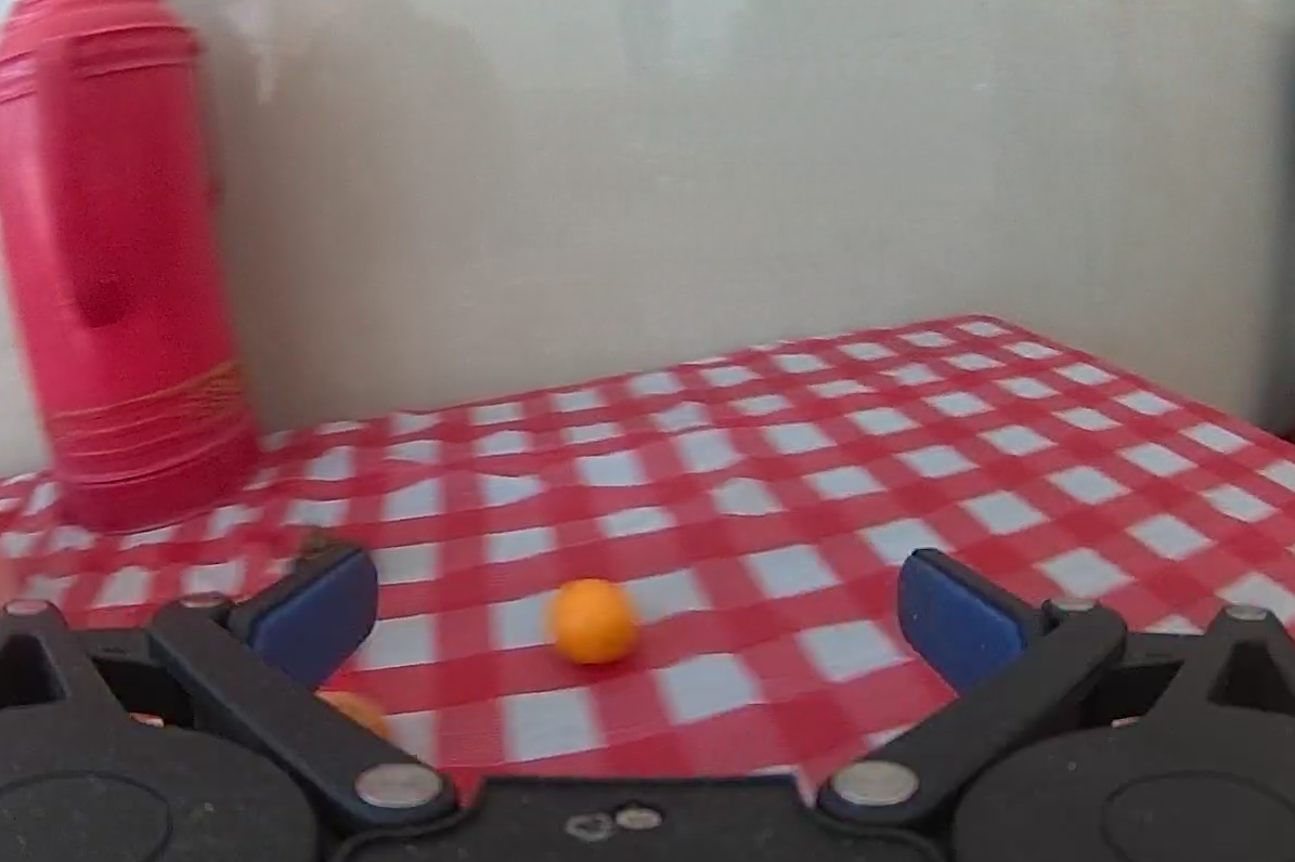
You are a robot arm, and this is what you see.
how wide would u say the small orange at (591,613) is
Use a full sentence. The breadth of the small orange at (591,613) is about 31mm.
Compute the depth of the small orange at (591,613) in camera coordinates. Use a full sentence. The depth at the small orange at (591,613) is 277mm.
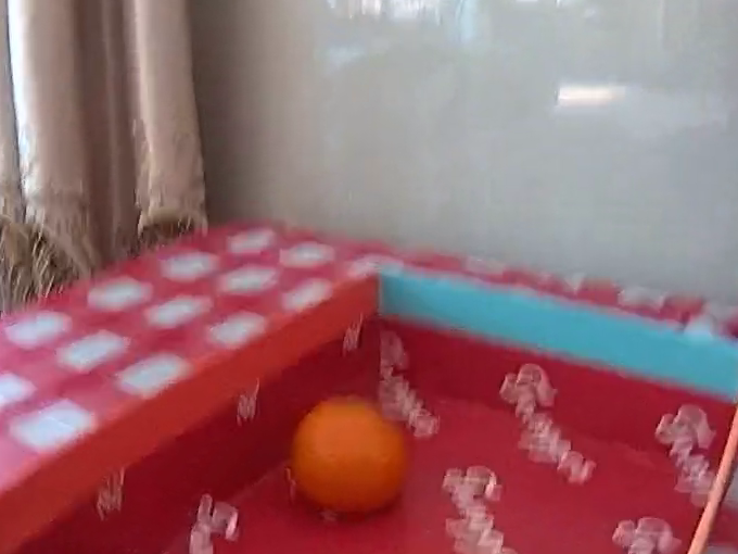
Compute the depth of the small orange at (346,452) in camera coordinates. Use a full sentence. The depth at the small orange at (346,452) is 271mm.
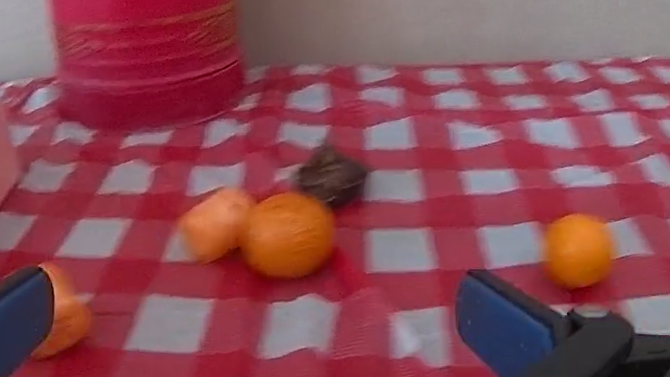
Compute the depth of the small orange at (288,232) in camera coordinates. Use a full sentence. The depth at the small orange at (288,232) is 257mm.
